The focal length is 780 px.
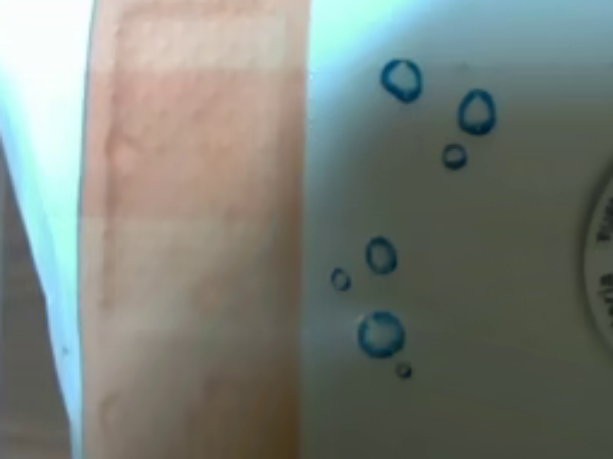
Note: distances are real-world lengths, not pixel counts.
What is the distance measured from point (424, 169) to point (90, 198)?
0.090ft

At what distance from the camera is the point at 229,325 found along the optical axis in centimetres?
6.2

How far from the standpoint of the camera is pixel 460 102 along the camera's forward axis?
57mm

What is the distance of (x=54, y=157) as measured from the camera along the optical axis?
0.068 metres

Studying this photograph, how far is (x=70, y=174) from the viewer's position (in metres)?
0.067

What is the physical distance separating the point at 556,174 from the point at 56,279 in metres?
0.041

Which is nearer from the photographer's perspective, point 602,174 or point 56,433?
point 602,174

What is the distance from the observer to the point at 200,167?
0.063 meters

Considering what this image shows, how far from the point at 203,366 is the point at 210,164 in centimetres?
1.6

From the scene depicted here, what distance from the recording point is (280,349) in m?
0.061

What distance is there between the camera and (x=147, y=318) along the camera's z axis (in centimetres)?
6.4

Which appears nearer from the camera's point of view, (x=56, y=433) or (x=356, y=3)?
(x=356, y=3)

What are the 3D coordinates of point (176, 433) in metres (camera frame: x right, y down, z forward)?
(-0.010, 0.016, 0.063)

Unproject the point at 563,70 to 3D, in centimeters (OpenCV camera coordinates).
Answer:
(1.8, -1.1, 5.5)

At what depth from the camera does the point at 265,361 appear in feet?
0.200

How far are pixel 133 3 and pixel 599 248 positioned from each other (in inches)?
1.61

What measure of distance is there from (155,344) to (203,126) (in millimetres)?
18

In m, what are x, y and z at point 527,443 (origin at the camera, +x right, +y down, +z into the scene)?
(0.016, 0.016, 0.055)

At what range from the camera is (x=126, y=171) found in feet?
0.214

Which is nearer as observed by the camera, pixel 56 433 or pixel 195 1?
pixel 195 1

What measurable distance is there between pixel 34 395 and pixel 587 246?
21.0cm
